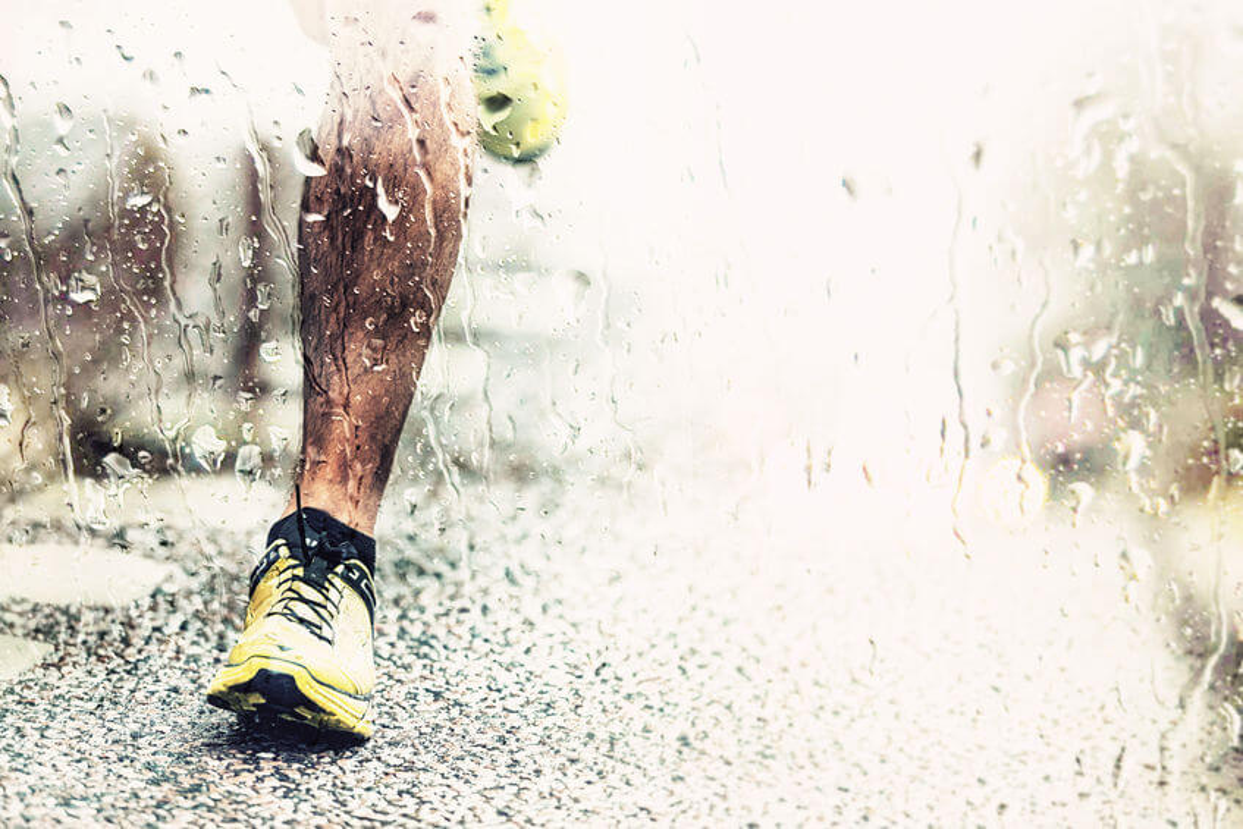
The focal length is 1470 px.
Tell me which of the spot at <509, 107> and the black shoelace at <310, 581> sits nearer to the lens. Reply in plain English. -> Looking at the spot at <509, 107> and the black shoelace at <310, 581>, the camera sits closer to the black shoelace at <310, 581>.
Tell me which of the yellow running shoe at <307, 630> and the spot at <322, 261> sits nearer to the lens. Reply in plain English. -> Looking at the yellow running shoe at <307, 630> and the spot at <322, 261>, the camera sits closer to the yellow running shoe at <307, 630>.
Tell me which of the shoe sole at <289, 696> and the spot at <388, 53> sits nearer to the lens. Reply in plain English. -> Looking at the shoe sole at <289, 696> and the spot at <388, 53>, the camera sits closer to the shoe sole at <289, 696>.
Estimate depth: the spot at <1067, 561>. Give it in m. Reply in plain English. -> The distance between the lens and the spot at <1067, 561> is 1.177m.
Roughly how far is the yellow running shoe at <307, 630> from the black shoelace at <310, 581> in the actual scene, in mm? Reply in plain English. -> The segment joining the yellow running shoe at <307, 630> and the black shoelace at <310, 581> has a length of 51mm.
